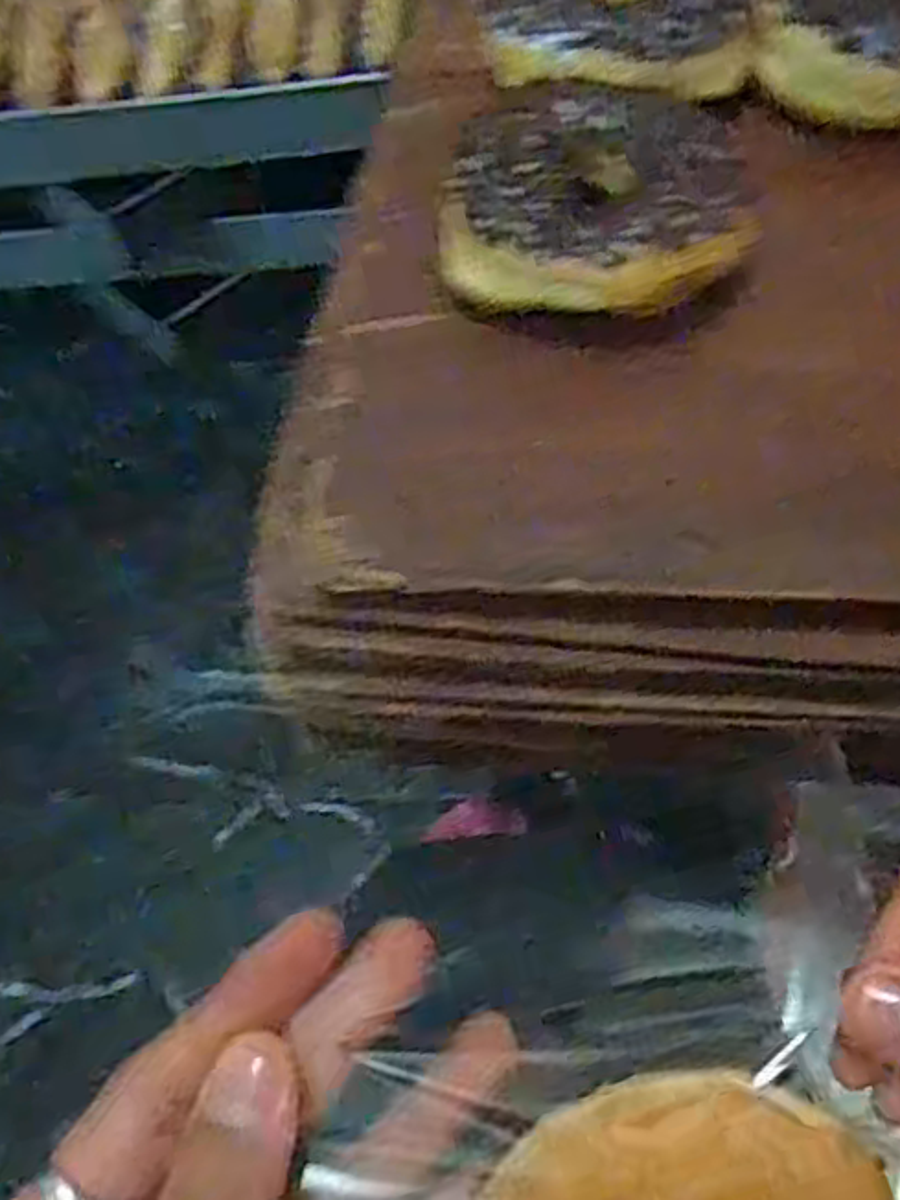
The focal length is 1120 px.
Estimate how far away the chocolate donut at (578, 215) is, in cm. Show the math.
Edge pixels: (439, 211), (756, 211)
Actual span ~ 10.7 cm
Span in pixels = 756 - 439 = 317 px
Depth = focal length * actual span / span in pixels = 1120 * 10.7 / 317 = 37.8 cm
